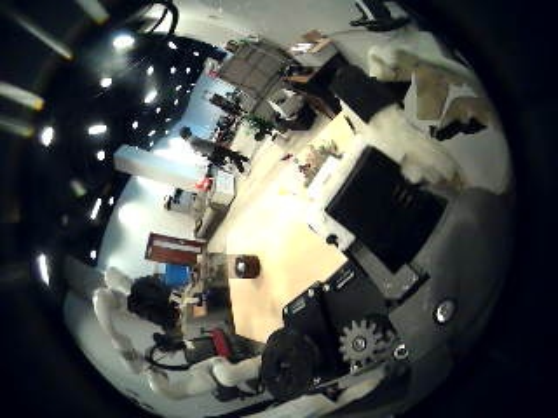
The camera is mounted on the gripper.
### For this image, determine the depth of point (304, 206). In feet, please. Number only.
1.6

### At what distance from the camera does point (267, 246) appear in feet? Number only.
2.0

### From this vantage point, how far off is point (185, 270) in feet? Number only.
5.2

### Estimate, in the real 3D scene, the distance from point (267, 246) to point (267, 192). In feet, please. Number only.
1.0

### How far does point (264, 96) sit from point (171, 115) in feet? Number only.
20.3

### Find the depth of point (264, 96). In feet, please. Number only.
5.2

